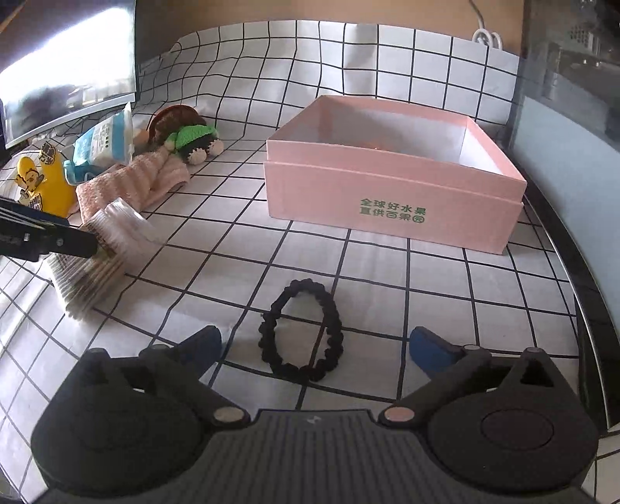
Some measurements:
The actual distance between pixel (123,315) and pixel (282,123) is close to 354 mm.
The estimated depth of pixel (341,420) from the camera is 56 mm.
Looking through the camera, pixel (95,126) is about 275 mm away.
